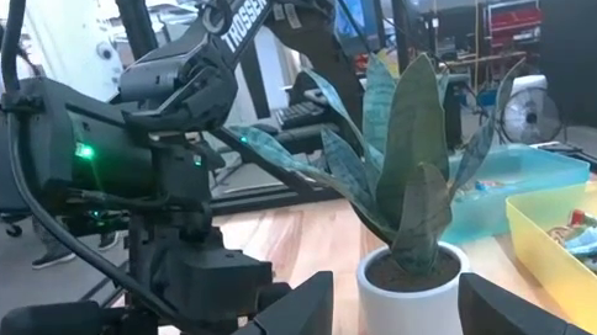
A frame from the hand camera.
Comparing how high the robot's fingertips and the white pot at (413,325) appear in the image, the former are higher.
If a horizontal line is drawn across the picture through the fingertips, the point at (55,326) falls below it.
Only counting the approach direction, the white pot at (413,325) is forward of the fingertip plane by 15.8 centimeters.
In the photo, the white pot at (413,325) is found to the right of the gripper.
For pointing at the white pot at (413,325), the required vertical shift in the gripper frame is down.
